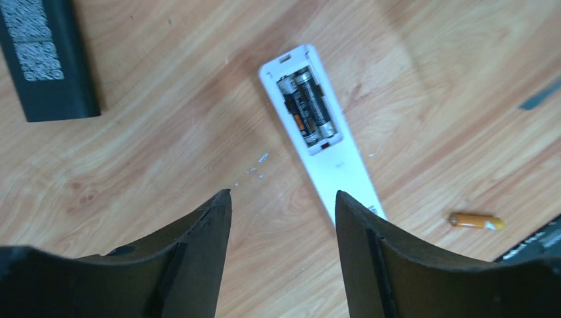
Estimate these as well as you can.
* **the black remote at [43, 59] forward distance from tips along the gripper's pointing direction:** 0.06 m
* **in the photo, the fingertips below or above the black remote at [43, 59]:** below
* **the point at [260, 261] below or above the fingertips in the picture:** below
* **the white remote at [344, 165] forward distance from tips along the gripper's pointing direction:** 0.03 m
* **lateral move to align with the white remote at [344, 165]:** right by 0.04 m
